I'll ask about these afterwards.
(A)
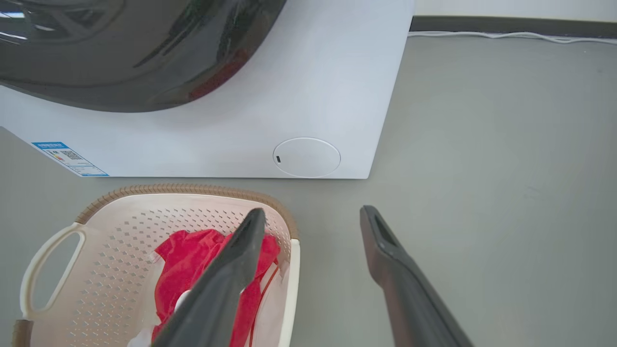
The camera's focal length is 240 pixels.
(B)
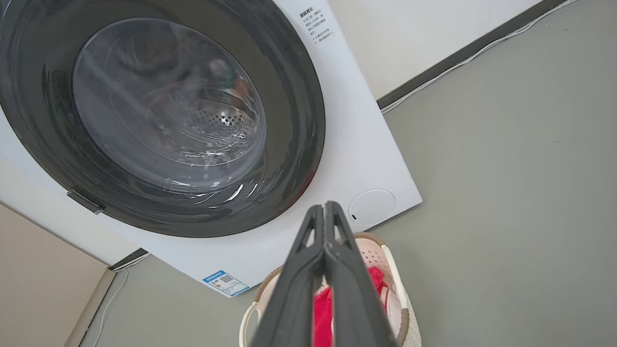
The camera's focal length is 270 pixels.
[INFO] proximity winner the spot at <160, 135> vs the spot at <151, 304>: the spot at <160, 135>
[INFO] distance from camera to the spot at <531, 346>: 35.7 cm
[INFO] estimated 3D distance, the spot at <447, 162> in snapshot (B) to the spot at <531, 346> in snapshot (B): 47.3 cm
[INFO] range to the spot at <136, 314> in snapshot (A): 30.5 cm
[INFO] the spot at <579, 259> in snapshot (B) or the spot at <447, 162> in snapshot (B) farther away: the spot at <447, 162> in snapshot (B)
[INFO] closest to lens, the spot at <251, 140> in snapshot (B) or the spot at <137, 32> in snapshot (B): the spot at <137, 32> in snapshot (B)
